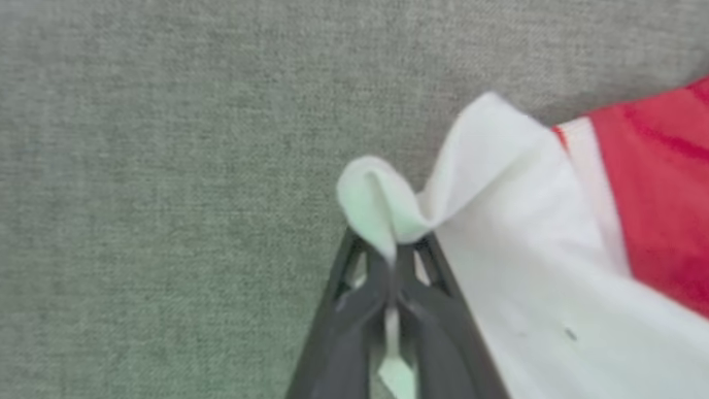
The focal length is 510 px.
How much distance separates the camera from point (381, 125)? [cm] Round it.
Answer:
about 12 cm
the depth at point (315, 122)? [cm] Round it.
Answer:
about 12 cm
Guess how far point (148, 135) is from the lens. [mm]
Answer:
about 119 mm
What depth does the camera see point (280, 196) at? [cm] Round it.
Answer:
about 12 cm
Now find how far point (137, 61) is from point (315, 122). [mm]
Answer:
about 43 mm
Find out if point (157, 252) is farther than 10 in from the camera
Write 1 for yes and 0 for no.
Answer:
0
